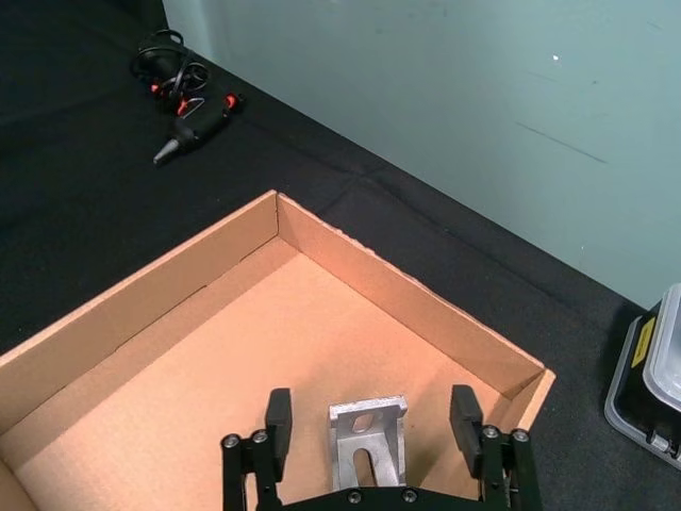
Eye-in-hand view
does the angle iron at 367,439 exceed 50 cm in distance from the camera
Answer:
No.
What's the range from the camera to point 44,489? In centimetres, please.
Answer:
About 18.8 cm.
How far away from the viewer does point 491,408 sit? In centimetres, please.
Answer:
About 23.6 cm.
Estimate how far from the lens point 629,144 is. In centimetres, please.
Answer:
About 48.5 cm.
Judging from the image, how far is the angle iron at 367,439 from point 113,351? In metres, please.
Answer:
About 0.149 m.
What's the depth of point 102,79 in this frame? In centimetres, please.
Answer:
About 43.8 cm.
